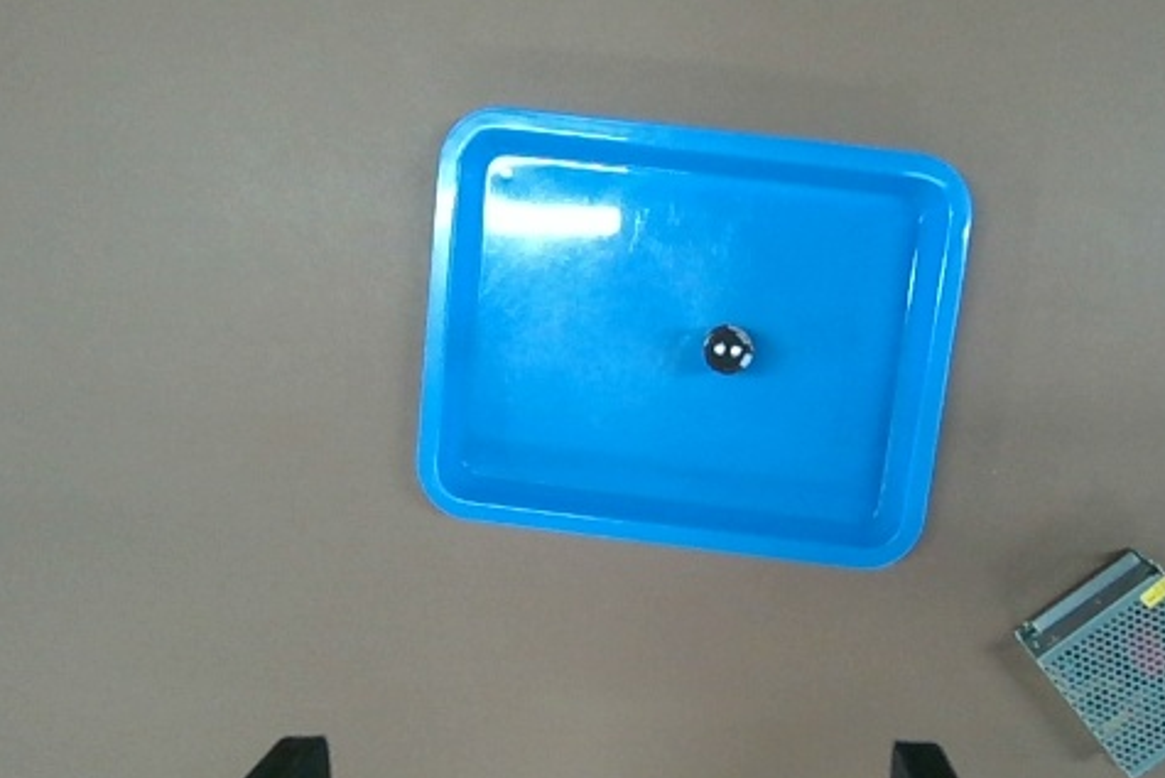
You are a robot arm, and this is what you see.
The width across the blue tray located at (692,327) works out to 13 inches.
Looking through the camera, the blue tray located at (692,327) is about 25 inches away.
